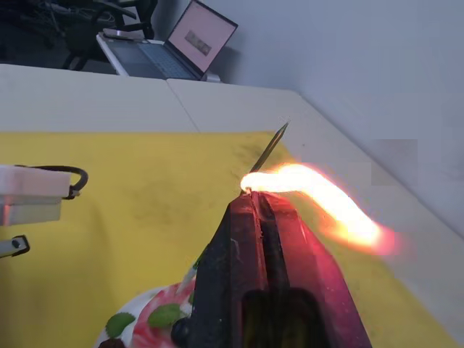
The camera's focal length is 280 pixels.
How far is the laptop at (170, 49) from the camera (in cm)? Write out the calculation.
Real span ≈ 38.7 cm
Endpoints: (124, 68), (236, 24)
Span in the image = √((236 - 124)² + (68 - 24)²) = 120 px
Distance = focal length × real span / span in the image = 280 × 38.7 / 120 = 90.3 cm
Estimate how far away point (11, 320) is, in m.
0.19
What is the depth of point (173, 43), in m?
1.08
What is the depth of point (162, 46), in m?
1.10
